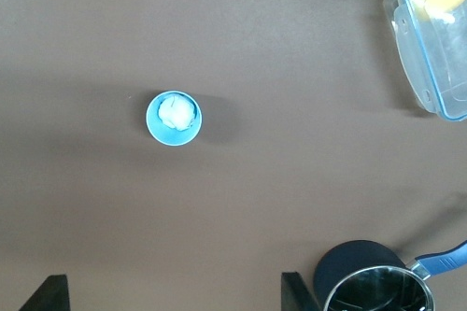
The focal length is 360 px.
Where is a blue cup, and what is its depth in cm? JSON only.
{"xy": [167, 134], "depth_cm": 53.6}
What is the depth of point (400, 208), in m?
0.603
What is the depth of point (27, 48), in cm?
55.5
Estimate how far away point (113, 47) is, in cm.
55.1
